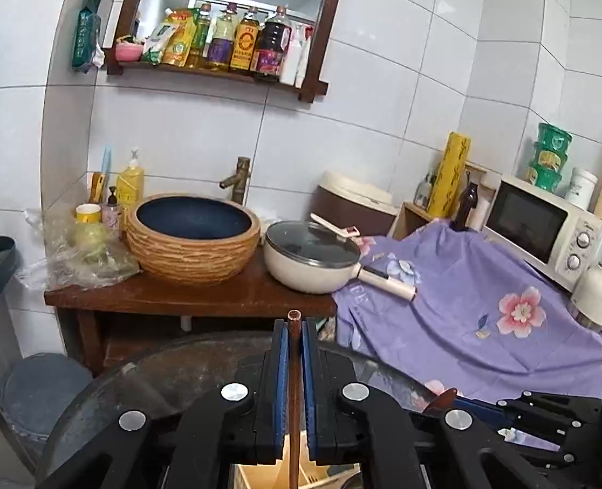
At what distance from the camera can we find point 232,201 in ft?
3.504

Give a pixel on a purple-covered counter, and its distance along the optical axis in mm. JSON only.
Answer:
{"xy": [469, 311], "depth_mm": 942}

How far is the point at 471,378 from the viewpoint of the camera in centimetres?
80.4

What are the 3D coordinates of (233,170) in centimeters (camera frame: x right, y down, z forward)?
(-23.7, -26.1, 113.6)

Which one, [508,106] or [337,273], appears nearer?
[337,273]

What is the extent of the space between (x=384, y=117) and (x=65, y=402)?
1.448 m

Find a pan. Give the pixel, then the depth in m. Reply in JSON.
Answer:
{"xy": [313, 257], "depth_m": 0.875}

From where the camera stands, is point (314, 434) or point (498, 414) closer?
point (314, 434)

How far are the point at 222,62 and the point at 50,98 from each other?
52.4 cm

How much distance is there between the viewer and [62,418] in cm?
37.8

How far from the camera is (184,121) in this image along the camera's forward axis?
100.4cm

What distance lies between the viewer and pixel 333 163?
124.7 centimetres

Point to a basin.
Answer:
[195,235]

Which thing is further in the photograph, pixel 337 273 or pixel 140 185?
pixel 140 185

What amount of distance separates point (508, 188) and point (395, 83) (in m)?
0.599

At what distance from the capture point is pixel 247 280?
0.931m

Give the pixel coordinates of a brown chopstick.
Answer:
[294, 419]

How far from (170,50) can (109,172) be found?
0.455 m

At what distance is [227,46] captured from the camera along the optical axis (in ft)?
2.823

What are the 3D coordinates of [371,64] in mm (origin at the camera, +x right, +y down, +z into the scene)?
(273, -686, 1114)

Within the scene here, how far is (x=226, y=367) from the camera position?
0.615 metres
